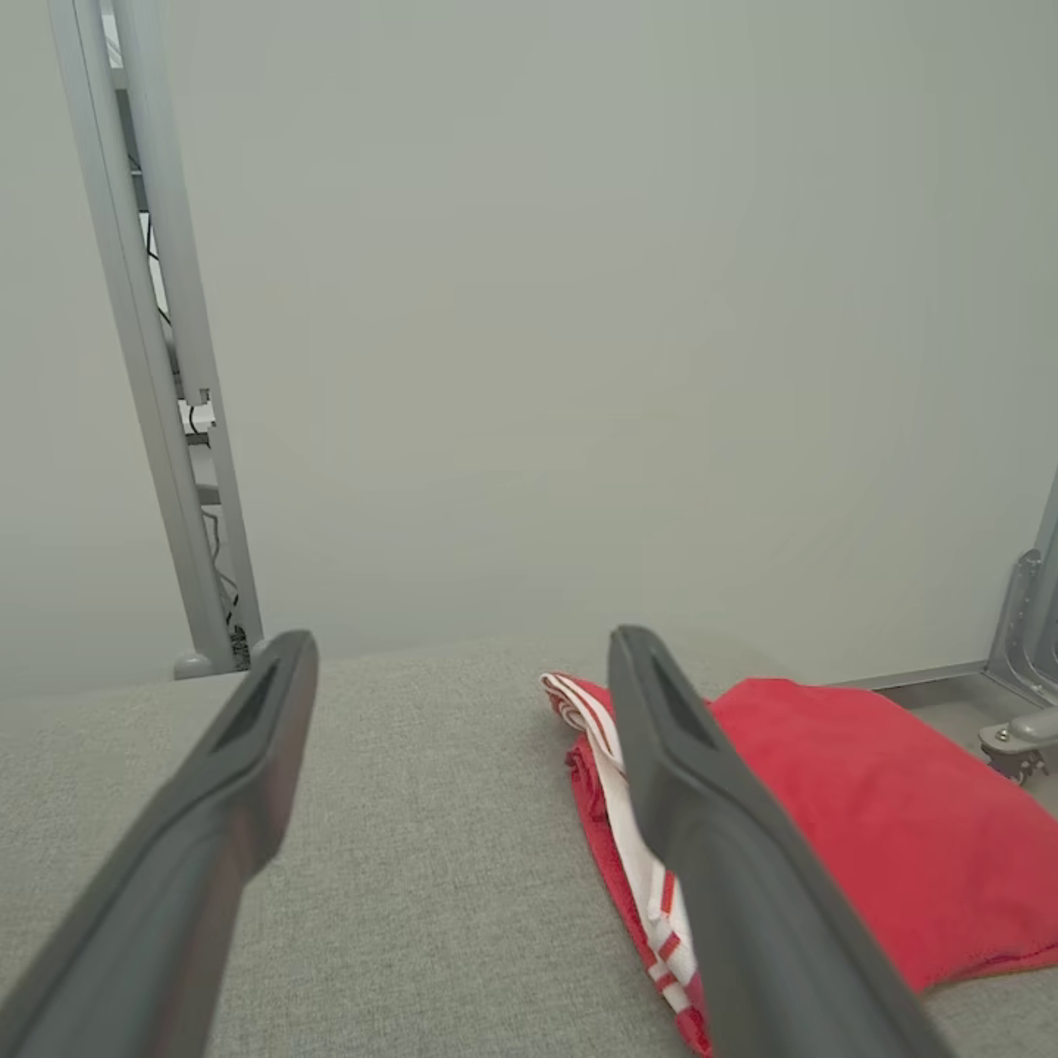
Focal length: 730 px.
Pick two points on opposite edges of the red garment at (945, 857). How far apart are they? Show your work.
True size ~ 16.3 cm
Edge pixels: (769, 681), (1052, 964)
Size in pixels = sqrt((1052 - 769)**2 + (964 - 681)**2) = 400 px
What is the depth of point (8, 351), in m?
0.620
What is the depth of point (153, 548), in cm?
70.0
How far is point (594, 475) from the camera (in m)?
0.770
